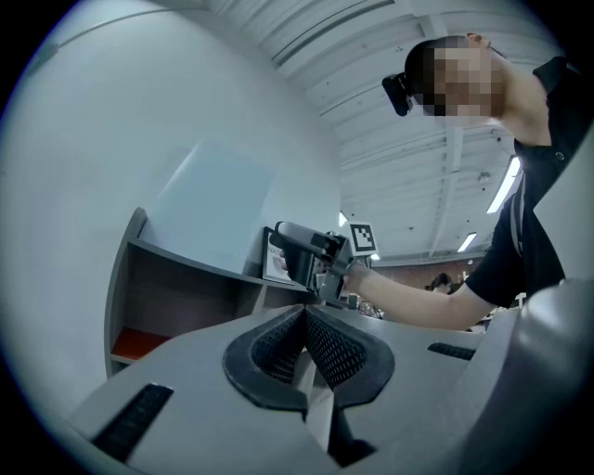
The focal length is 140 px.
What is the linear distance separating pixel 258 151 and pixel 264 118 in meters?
0.252

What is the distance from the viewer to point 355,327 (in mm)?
71

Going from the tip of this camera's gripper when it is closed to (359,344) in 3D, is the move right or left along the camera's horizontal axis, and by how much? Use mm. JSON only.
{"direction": "right", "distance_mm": 21}

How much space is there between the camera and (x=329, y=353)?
72 mm

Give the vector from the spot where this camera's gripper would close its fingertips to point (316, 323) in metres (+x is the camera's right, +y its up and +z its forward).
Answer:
(0.004, -0.007, -0.021)

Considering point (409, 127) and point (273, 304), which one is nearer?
point (273, 304)

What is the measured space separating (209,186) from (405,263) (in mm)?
5520

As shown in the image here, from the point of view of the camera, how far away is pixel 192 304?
30.3 centimetres

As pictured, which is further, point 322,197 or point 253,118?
point 322,197

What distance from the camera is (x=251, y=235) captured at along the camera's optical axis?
35.0cm

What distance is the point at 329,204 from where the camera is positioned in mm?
987

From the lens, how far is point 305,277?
10.25 inches

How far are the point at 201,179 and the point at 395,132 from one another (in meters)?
1.863

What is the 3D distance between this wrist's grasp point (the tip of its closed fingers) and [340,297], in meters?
0.151

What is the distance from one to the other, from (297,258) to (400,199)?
2.623m

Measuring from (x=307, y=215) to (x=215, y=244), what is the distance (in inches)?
21.35

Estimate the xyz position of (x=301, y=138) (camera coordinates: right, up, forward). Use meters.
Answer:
(0.012, 0.654, 0.821)

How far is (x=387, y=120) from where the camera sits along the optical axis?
41.85 inches

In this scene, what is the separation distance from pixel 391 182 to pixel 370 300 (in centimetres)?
221.4

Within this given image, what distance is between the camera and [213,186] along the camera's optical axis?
307 millimetres

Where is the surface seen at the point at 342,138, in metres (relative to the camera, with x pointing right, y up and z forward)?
(0.507, 1.144, 1.398)

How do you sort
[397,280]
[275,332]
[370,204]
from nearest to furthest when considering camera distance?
[275,332]
[370,204]
[397,280]

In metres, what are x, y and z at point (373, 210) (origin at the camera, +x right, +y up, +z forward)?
(1.442, 0.520, 2.515)

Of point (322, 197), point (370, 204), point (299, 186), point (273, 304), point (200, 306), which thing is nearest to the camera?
point (200, 306)

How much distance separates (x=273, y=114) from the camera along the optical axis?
64.2 centimetres

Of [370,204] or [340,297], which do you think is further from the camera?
[370,204]

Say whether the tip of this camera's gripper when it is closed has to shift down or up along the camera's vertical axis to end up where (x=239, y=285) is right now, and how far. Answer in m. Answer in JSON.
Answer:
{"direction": "down", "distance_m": 0.099}
